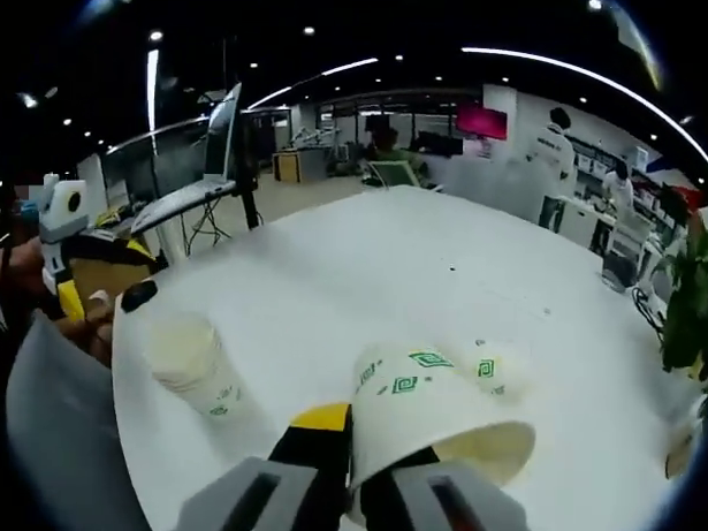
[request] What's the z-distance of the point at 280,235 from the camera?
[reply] About 604 mm.
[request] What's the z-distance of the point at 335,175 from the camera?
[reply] About 5007 mm.
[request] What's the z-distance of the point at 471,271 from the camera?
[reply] About 445 mm.
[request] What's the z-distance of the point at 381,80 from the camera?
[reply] About 4092 mm.
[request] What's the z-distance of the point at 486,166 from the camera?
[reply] About 850 mm.
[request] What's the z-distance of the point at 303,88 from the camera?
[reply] About 4486 mm.
